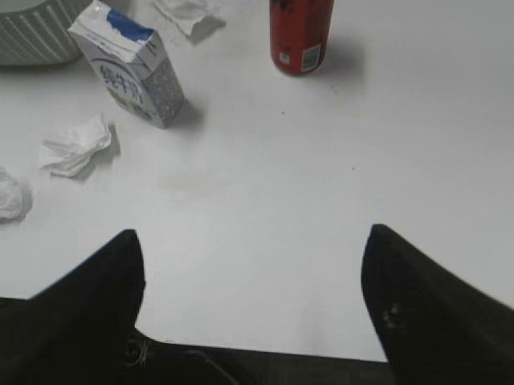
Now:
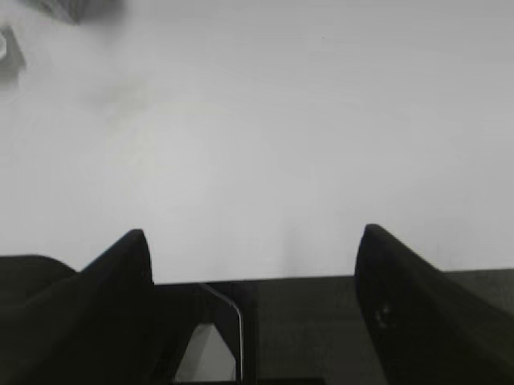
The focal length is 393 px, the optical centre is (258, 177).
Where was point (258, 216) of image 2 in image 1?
[290, 305]
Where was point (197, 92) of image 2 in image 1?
[251, 195]
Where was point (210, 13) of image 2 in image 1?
[268, 137]
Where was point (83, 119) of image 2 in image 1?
[157, 206]
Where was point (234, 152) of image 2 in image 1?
[275, 247]
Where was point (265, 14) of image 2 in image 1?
[311, 142]
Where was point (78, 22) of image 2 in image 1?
[167, 133]
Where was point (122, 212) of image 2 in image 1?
[175, 287]
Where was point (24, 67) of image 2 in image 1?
[119, 162]
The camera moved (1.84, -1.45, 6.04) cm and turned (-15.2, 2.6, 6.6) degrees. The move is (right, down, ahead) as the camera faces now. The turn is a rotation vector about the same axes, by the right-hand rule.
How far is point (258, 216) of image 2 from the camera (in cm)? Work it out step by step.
In image 1: (290, 305)
Lens distortion: small
Corrected for the turn = (290, 305) rotated by (15.2, -2.6, -6.6) degrees = (279, 193)
Parallax in y = 193 - 216 = -23 px
Pixels from centre = 193 - 177 = 16 px
Depth = (focal length * move down - pixels from centre * move ahead) / parallax = (393 * (-1.45) - 16 * 6.04) / (-23) = (-569.85 - 96.64) / (-23) = -666.49 / (-23) = 29.0 cm
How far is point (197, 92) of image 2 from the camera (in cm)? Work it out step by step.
In image 1: (251, 195)
Lens distortion: small
Corrected for the turn = (251, 195) rotated by (15.2, -2.6, -6.6) degrees = (229, 91)
Parallax in x = 229 - 197 = 32 px
Pixels from centre = 229 - 258 = -29 px
Depth = (focal length * move right - pixels from centre * move ahead) / parallax = (393 * 1.84 - (-29) * 6.04) / 32 = (723.12 - (-175.16)) / 32 = 898.28 / 32 = 28.1 cm
